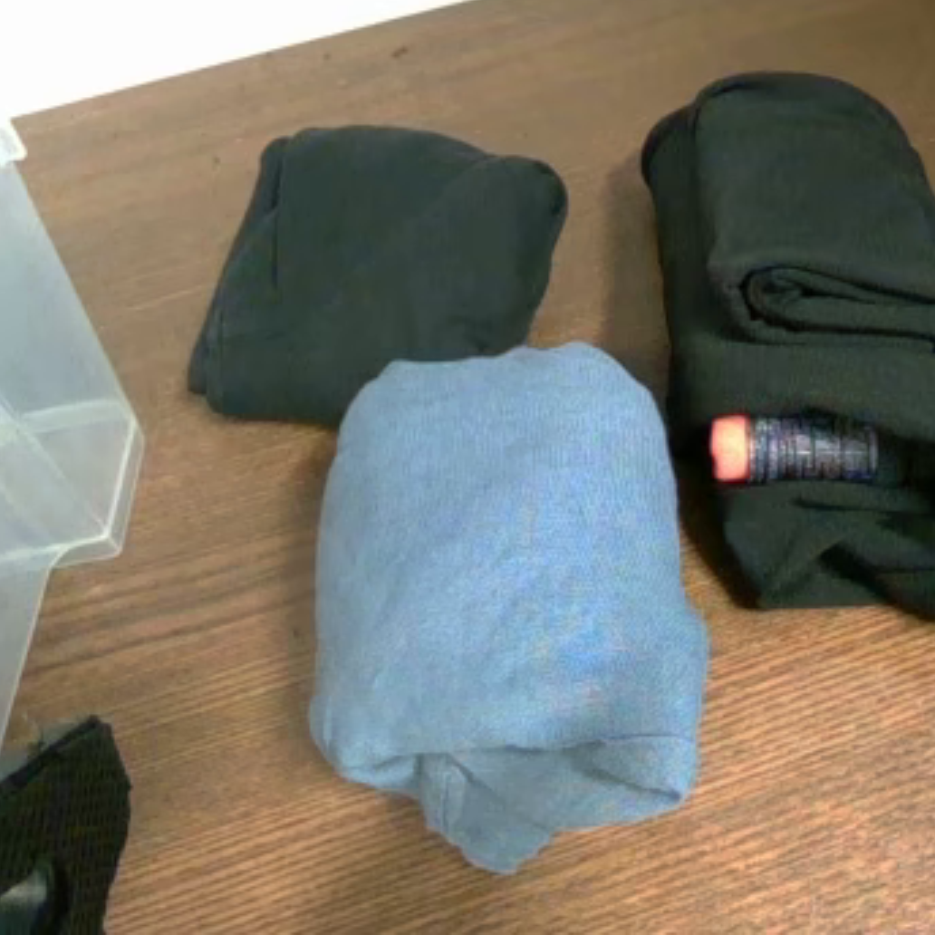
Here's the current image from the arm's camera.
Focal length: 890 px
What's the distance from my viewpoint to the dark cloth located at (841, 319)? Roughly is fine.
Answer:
Somewhere near 26 centimetres.
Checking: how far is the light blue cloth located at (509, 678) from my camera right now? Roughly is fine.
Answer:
The light blue cloth located at (509, 678) sits about 18 centimetres away.
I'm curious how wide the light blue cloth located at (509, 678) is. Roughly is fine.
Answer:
Best guess: 9 centimetres.
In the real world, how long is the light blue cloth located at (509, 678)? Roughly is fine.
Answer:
That's around 13 centimetres.
